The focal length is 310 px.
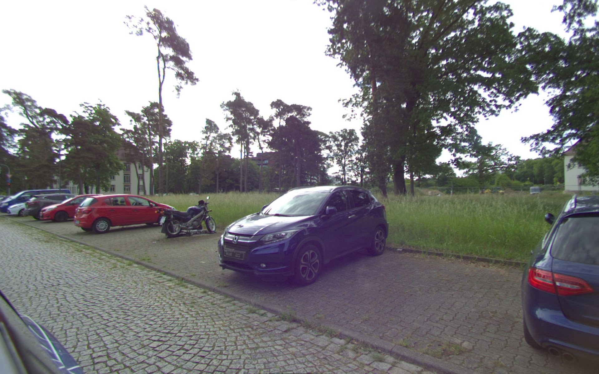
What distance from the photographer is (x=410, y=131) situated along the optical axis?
98.7 feet

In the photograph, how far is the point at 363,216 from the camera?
21.4 ft

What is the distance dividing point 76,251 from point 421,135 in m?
29.0

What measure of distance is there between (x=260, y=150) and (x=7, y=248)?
188 ft

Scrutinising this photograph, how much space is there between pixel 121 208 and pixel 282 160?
6368cm

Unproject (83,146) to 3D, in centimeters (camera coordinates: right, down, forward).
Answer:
(-3245, -592, 4788)

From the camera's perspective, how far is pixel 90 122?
58574 mm

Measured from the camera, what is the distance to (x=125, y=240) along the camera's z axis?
10.5 m

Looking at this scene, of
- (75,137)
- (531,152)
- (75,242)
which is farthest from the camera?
(75,137)

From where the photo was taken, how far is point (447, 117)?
2683 cm

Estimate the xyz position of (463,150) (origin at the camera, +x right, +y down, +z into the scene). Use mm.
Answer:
(15166, -3116, 28063)

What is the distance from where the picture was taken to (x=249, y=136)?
6131 cm

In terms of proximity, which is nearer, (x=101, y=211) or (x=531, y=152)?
(x=101, y=211)

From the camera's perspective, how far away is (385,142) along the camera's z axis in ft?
76.6

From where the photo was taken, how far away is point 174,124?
60346 millimetres

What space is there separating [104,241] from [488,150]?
91.8 ft

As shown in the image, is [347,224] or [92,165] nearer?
[347,224]

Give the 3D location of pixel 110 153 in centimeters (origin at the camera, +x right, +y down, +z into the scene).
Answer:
(-3486, -604, 5902)

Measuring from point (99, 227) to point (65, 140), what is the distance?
53.2m

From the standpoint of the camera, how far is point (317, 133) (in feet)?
193

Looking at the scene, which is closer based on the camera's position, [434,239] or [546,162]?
[434,239]

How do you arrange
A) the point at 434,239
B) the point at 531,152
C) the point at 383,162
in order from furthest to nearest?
the point at 383,162
the point at 531,152
the point at 434,239

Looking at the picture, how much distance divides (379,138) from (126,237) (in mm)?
17833
